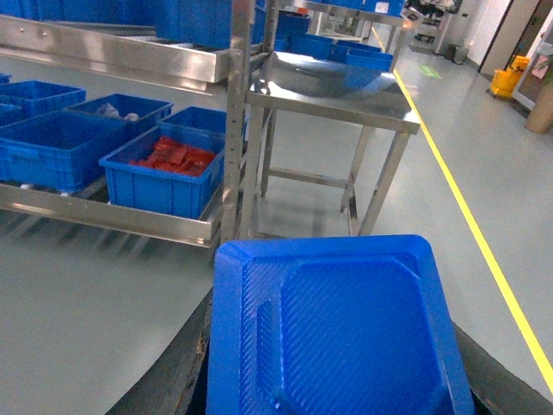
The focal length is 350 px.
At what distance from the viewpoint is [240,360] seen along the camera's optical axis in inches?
2.45

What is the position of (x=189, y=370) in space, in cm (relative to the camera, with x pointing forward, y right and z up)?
(6.4, -1.8, -2.8)

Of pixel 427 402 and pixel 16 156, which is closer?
pixel 427 402

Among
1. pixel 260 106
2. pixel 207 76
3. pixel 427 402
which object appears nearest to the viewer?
pixel 427 402

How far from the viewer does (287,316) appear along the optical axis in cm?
6.4

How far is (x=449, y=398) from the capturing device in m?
0.060

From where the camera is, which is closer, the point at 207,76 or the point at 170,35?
the point at 207,76

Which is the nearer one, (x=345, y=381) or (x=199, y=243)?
(x=345, y=381)

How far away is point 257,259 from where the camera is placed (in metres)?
0.068

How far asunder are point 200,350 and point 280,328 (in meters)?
0.017

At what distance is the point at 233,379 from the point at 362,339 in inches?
0.96

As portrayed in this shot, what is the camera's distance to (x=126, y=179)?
1164 millimetres

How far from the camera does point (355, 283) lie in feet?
0.220

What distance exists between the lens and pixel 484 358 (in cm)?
7.2

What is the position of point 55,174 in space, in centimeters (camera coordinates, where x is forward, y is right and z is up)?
(121.2, -80.0, 14.7)

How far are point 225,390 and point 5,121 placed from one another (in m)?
1.823

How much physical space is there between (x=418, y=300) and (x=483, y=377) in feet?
0.063

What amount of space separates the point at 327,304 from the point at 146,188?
1.215 meters

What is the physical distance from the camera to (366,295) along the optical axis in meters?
0.067

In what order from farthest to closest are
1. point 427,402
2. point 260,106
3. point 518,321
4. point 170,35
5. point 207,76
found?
point 518,321
point 170,35
point 260,106
point 207,76
point 427,402

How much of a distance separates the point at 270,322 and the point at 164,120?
169.7 centimetres

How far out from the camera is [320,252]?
0.227ft

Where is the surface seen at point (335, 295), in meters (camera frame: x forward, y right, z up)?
(0.066, 0.010, -0.015)
